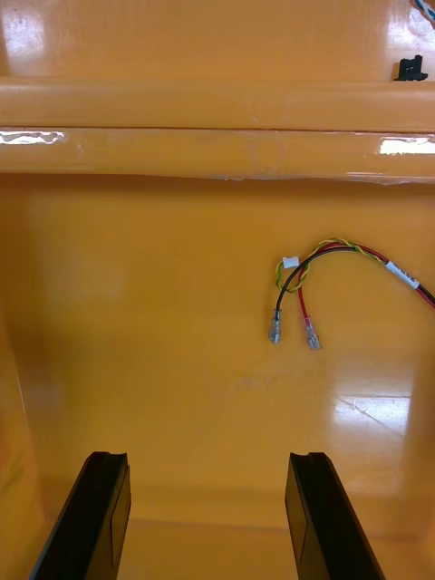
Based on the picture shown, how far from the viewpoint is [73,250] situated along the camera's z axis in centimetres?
20.7

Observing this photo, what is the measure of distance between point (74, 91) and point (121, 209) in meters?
0.08

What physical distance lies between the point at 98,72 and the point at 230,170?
0.10 metres

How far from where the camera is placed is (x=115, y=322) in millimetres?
222

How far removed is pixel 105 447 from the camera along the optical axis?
0.26m

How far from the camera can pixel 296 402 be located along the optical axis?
237 millimetres

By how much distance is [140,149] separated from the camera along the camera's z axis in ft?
0.41

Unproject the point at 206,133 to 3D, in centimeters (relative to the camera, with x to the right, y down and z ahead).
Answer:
(-0.1, -5.3, 12.1)

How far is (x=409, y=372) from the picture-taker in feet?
0.74

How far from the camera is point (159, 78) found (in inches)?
6.80

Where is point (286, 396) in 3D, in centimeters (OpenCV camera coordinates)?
(5.1, 7.0, 23.6)

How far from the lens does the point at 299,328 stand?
21.7 centimetres

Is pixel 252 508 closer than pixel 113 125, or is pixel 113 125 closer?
pixel 113 125

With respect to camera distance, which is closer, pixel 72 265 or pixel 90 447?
pixel 72 265

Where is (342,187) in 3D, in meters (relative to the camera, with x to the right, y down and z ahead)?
(0.070, -0.054, 0.187)

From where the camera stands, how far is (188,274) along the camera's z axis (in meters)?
0.21

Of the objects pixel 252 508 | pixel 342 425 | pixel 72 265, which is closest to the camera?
pixel 72 265

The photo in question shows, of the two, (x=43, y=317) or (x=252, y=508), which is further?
(x=252, y=508)

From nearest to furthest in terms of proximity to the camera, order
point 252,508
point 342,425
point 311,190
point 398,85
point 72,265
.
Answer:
point 398,85, point 311,190, point 72,265, point 342,425, point 252,508

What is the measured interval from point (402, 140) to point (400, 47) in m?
0.08

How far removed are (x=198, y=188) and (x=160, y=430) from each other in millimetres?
167

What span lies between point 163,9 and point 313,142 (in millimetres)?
106

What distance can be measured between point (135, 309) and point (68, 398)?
3.37 inches
